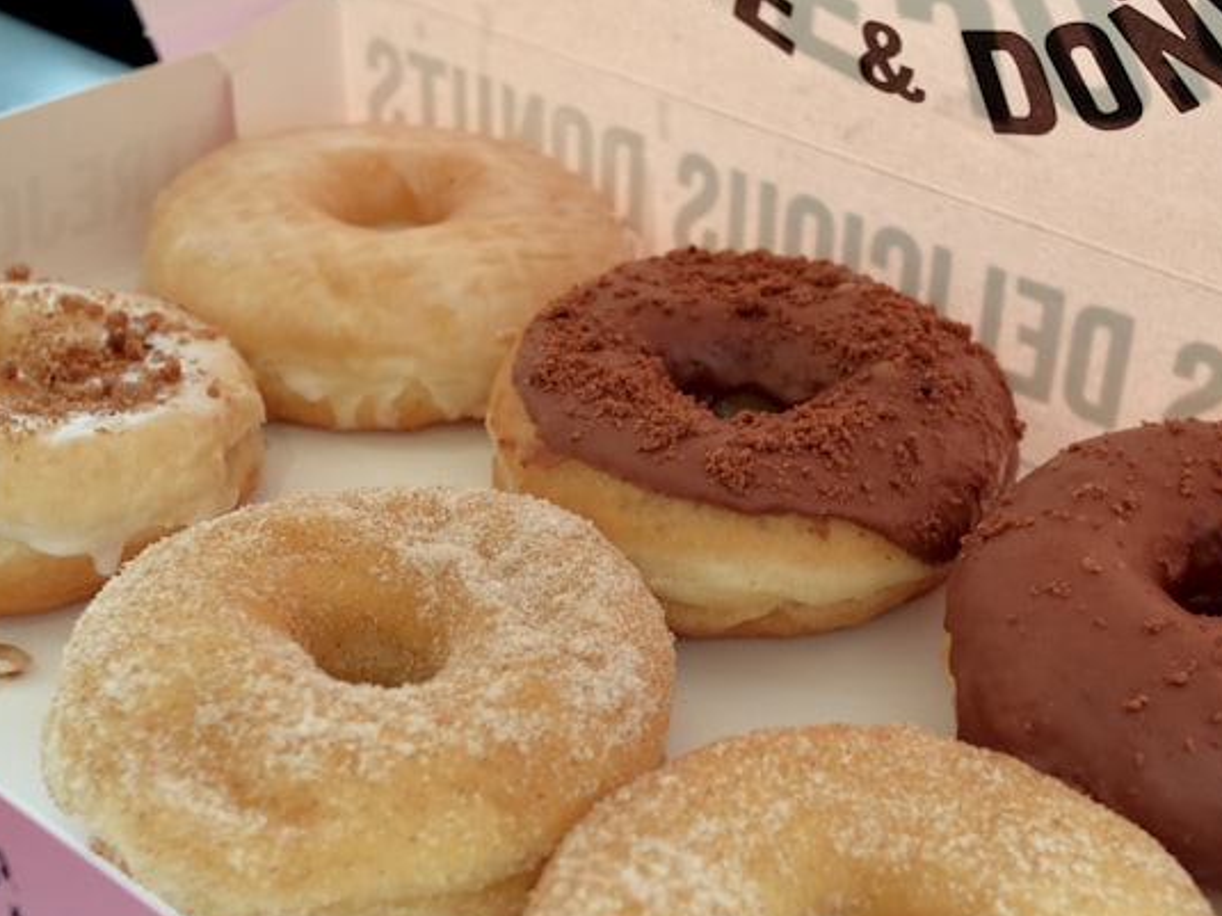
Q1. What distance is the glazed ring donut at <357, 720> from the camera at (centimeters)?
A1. The glazed ring donut at <357, 720> sits about 43.1 cm away.

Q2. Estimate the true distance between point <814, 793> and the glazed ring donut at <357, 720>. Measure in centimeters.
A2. 6.5 cm

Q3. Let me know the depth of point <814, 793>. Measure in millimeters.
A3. Approximately 421 mm.

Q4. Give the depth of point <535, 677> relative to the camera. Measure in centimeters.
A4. The depth is 44.1 cm.

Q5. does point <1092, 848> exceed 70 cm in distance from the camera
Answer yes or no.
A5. no

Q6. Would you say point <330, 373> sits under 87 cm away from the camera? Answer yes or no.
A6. yes

